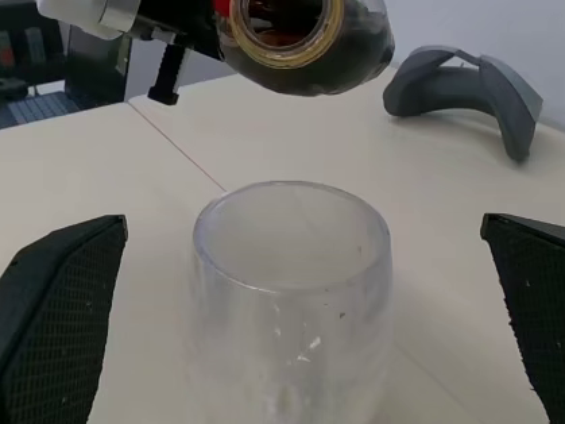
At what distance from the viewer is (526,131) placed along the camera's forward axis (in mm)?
556

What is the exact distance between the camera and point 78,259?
7.6 cm

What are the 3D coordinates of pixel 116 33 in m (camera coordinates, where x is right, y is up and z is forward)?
(-0.060, 0.065, 0.186)

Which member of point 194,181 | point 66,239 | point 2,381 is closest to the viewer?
point 2,381

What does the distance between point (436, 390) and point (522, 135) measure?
329 millimetres

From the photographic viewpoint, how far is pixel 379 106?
2.281ft

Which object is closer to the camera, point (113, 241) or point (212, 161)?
point (113, 241)

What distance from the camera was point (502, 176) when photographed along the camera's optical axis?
1.818ft

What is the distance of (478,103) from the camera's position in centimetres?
63.5

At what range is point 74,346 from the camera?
0.07 meters

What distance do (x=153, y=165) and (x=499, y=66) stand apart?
382mm

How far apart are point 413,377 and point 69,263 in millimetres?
302

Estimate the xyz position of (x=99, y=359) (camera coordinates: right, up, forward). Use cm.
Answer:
(-3.0, -2.4, 8.7)

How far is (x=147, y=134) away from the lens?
626 mm

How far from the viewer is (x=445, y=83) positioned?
638mm
